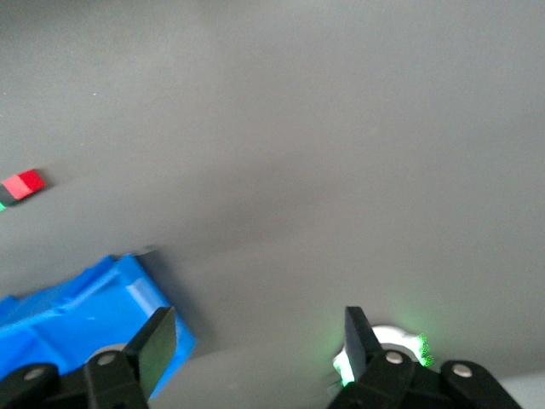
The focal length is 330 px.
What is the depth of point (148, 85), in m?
0.52
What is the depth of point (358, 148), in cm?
54.9
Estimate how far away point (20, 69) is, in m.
0.51
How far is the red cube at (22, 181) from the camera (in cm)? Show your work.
Real size ~ 3.8 cm
Opposite edges: (19, 174), (29, 194)
Apparent size = sqrt((29 - 19)**2 + (194 - 174)**2) = 22 px
Distance from the camera = focal length * real size / apparent size = 330 * 3.8 / 22 = 57.0 cm
